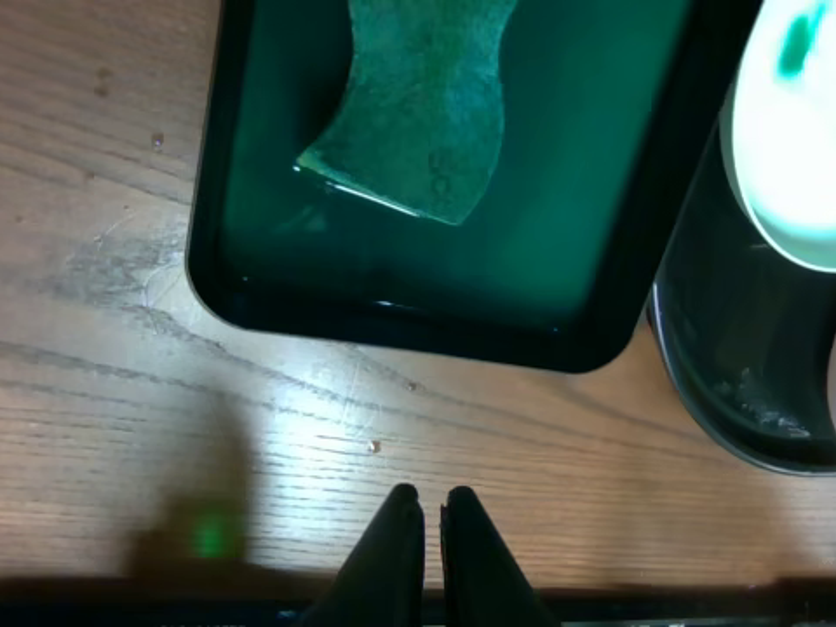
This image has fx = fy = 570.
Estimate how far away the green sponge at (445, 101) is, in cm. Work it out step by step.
True size ≈ 5.9 cm
Opposite edges: (351, 70), (501, 120)
Size in the image = √((501 - 351)² + (120 - 70)²) = 158 px
Depth = focal length · true size / size in the image = 570 · 5.9 / 158 = 21.3 cm
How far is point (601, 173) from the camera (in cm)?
26.0
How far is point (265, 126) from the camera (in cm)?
21.7
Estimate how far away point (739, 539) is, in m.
0.39
